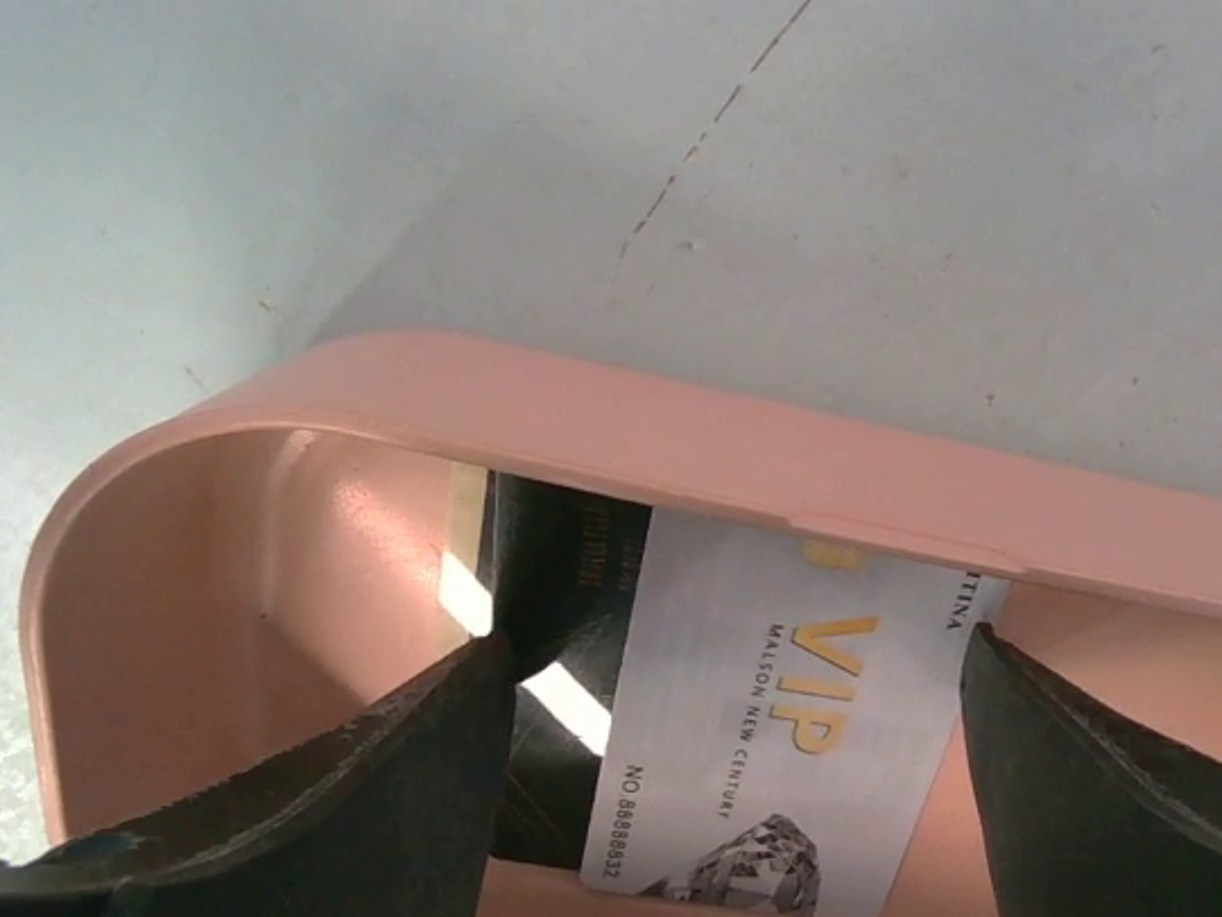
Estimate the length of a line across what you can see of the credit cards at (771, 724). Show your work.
Actual span ≈ 5.5 cm
Edge pixels: (616, 691), (941, 761)
Span in pixels = √((941 − 616)² + (761 − 691)²) = 332 px
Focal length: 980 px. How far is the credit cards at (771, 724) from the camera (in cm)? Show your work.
Distance = focal length × actual span / span in pixels = 980 × 5.5 / 332 = 16.2 cm
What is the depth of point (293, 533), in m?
0.143
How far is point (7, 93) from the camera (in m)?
0.124
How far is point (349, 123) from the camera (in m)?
0.124
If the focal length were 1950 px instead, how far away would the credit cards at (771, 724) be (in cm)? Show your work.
Distance = focal length × actual span / span in pixels = 1950 × 5.5 / 332 = 32.3 cm
